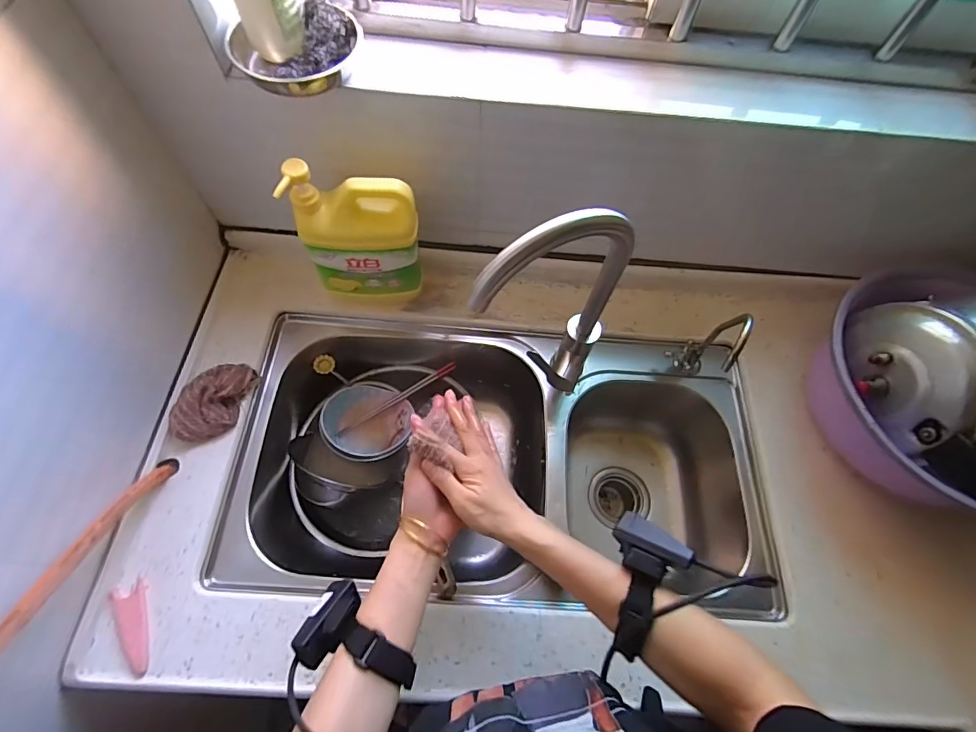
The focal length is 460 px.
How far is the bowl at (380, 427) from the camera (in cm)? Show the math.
Edge pixels: (318, 422), (410, 422)
Real size: about 15.4 cm
Size in pixels = 410 - 318 = 92 px
Distance from the camera = focal length * real size / size in pixels = 460 * 15.4 / 92 = 77.0 cm
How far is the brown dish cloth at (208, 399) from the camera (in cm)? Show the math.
Edge pixels: (231, 363), (190, 443)
Real size: about 12.0 cm
Size in pixels = sqrt((231 - 190)^2 + (443 - 363)^2) = 90 px
Distance from the camera = focal length * real size / size in pixels = 460 * 12.0 / 90 = 61.3 cm
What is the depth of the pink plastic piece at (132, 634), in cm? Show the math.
Edge pixels: (138, 578), (143, 675)
Real size: about 10.9 cm
Size in pixels = sqrt((143 - 138)^2 + (675 - 578)^2) = 97 px
Distance from the camera = focal length * real size / size in pixels = 460 * 10.9 / 97 = 51.7 cm
